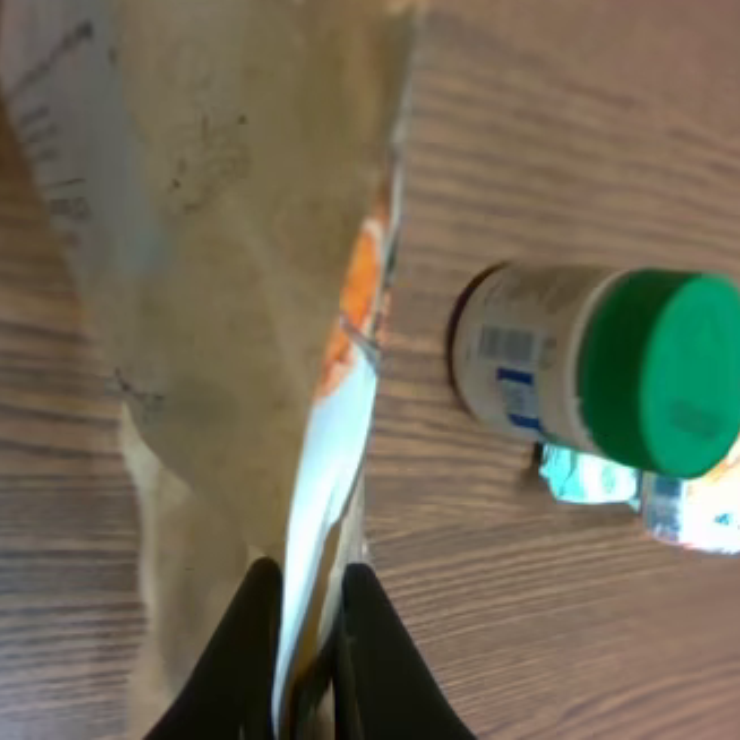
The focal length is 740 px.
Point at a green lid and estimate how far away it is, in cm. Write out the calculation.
Pixel: (668, 345)
Opposite edges: (648, 469), (683, 273)
Size in the image = √((683 - 648)² + (469 - 273)²) = 199 px
Actual size ≈ 6.1 cm
Depth = focal length × actual size / size in the image = 740 × 6.1 / 199 = 22.7 cm
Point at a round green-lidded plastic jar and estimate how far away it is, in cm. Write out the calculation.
Pixel: (603, 354)
Opposite edges: (587, 448), (617, 270)
Size in the image = √((617 - 587)² + (448 - 270)²) = 181 px
Actual size ≈ 5.8 cm
Depth = focal length × actual size / size in the image = 740 × 5.8 / 181 = 23.7 cm
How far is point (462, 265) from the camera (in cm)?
28.0
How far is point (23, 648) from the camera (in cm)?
20.2
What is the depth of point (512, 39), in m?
0.284
